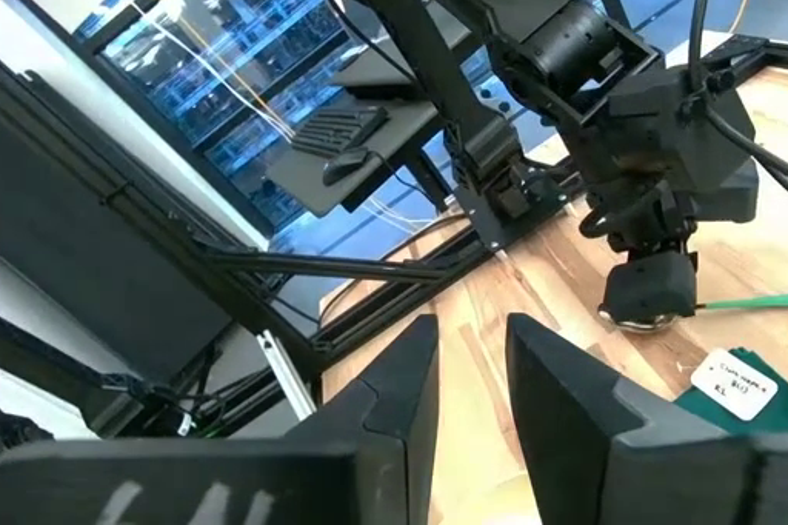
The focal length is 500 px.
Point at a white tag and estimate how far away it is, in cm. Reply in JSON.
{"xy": [725, 379], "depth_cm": 38.1}
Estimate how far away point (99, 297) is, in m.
2.68
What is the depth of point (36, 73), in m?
2.91
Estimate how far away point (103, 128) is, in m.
3.09
